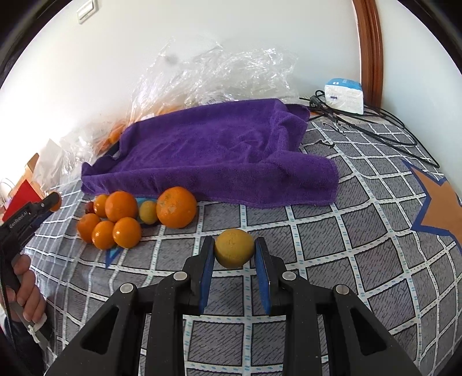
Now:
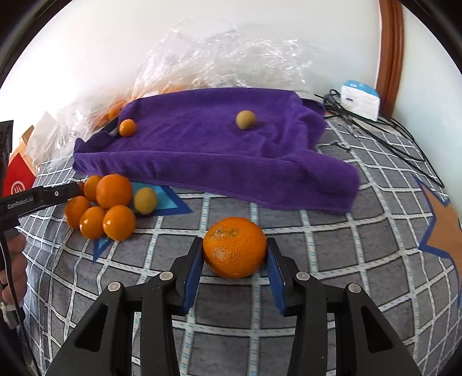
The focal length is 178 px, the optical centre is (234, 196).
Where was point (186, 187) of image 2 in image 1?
hidden
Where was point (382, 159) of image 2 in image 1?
[368, 150]
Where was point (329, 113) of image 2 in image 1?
[315, 114]
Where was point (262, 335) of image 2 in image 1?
[255, 321]
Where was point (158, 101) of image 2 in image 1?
[155, 123]
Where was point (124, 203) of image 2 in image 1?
[131, 215]
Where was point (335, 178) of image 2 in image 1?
[312, 172]
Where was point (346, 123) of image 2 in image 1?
[331, 121]
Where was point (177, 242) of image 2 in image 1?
[178, 245]
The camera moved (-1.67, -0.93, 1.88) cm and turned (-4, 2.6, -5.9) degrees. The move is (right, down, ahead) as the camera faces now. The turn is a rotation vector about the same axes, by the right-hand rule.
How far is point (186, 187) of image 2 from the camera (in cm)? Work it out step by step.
In image 1: hidden, so can't triangulate
Depth ≈ 17.0 cm
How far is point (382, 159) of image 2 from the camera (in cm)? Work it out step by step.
In image 1: (368, 150)
Lens distortion: too large to triangulate
Depth ≈ 18.1 cm
